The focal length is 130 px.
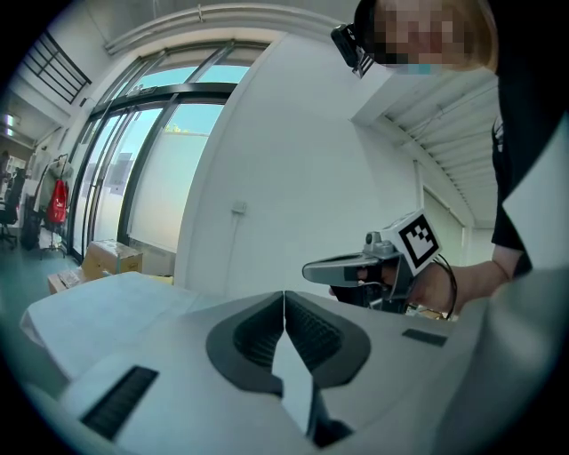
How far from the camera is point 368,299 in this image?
176mm

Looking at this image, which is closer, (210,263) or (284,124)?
(210,263)

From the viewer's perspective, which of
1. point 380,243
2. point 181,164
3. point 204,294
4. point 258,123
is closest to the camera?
point 380,243

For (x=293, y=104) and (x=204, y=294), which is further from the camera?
(x=293, y=104)

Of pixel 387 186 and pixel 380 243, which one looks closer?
pixel 380 243

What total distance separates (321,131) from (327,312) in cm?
133.1

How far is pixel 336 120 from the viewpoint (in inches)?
41.49

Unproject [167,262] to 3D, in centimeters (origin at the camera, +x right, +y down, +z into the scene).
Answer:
(-131.9, 40.3, 120.8)

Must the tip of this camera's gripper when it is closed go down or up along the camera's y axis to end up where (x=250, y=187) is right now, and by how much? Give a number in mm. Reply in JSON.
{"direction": "up", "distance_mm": 332}

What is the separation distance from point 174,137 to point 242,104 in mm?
880

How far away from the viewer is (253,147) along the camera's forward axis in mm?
912

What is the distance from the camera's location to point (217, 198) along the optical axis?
2.815 feet

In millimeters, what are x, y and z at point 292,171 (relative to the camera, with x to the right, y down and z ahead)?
(56, -409, 953)

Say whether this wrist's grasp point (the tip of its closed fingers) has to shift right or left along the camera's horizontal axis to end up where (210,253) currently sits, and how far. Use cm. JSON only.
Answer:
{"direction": "left", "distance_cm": 51.1}

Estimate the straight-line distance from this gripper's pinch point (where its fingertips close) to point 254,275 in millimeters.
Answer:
844

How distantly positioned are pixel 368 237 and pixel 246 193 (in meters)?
0.835

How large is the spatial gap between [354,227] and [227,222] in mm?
969

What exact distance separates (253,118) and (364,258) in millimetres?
1256

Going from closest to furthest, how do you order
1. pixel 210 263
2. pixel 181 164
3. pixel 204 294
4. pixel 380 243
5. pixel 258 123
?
pixel 380 243 < pixel 204 294 < pixel 210 263 < pixel 258 123 < pixel 181 164

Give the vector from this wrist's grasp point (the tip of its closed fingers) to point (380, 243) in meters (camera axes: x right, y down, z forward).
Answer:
(0.134, -0.028, 0.065)

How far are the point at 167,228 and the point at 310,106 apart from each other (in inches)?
72.05

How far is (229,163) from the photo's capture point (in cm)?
88.0

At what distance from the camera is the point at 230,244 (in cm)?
86.2

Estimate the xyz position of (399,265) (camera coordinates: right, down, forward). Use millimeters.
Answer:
(137, 46, 128)

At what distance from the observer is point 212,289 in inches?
32.33

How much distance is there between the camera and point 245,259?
87.4 cm

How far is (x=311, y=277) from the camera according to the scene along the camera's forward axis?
0.191 meters
